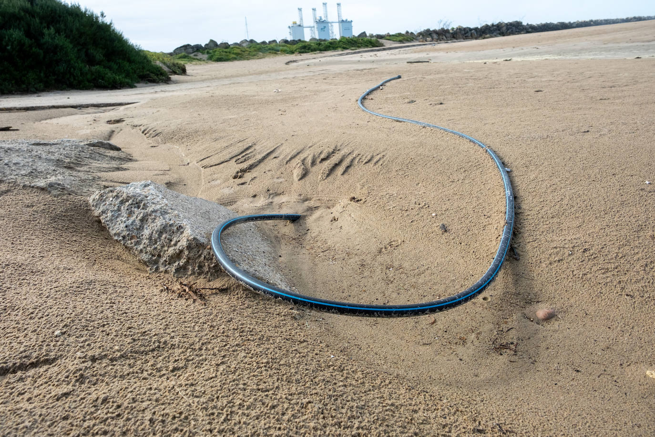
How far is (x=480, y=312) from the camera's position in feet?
7.06

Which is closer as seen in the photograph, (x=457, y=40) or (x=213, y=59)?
(x=213, y=59)

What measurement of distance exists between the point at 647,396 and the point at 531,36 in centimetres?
1937

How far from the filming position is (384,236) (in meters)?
2.82

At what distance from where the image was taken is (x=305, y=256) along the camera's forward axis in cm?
271

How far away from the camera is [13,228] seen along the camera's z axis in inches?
91.4

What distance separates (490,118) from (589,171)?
1.53m

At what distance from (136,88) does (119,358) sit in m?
11.7

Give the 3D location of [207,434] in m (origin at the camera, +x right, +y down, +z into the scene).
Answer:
(-0.36, 0.65, 1.22)

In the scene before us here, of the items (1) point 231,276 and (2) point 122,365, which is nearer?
(2) point 122,365

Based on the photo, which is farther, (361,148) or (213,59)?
(213,59)

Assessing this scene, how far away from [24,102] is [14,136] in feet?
15.0

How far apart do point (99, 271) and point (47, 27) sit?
12182 millimetres

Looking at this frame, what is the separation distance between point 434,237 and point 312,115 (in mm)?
2958

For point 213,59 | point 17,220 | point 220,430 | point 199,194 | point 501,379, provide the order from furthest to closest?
point 213,59, point 199,194, point 17,220, point 501,379, point 220,430

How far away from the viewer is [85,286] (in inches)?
71.5

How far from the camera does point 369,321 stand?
2.08 m

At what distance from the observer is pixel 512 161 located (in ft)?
10.5

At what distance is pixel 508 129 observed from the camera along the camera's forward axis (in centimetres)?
381

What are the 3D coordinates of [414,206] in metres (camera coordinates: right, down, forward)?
(0.64, -0.09, 3.01)

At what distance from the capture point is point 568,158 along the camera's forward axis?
3062 millimetres

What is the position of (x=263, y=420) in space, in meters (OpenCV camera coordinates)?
(-0.21, 0.65, 1.29)

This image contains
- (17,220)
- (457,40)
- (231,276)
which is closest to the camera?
(231,276)
